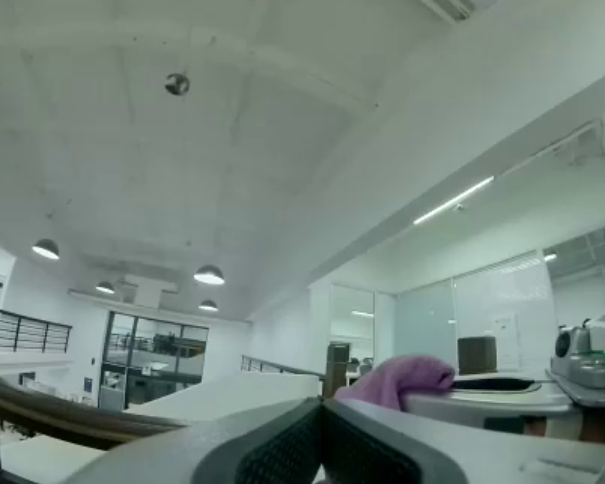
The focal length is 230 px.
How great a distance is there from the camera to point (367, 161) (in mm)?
1998

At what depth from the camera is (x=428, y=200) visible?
1.295 meters

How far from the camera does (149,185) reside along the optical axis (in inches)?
136.60

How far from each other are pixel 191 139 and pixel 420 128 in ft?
8.750

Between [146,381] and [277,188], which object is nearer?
[277,188]

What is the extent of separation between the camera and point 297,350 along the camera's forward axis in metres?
3.184

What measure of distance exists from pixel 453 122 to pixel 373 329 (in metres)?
3.082

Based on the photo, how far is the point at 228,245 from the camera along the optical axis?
16.279ft

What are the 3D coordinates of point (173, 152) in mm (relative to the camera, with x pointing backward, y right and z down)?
(-2957, -1780, -1302)

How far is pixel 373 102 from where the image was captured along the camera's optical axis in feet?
6.726

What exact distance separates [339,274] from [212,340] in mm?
5266

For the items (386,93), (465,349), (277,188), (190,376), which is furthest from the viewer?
(190,376)

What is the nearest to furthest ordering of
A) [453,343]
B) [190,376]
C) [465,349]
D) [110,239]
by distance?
[465,349]
[453,343]
[110,239]
[190,376]

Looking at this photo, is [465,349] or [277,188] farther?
[277,188]

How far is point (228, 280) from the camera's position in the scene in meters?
6.454

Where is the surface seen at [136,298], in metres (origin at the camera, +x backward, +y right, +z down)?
(-4.886, -4.201, 1.248)

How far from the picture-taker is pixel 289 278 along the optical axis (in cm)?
322.3

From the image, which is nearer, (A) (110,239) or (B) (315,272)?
(B) (315,272)

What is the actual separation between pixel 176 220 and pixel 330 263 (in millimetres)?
3427

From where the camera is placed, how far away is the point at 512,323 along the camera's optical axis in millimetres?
1805

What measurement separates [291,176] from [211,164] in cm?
115.1

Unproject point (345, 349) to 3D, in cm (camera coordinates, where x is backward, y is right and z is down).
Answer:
(-187.1, 39.0, 97.1)

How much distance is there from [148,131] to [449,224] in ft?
14.229
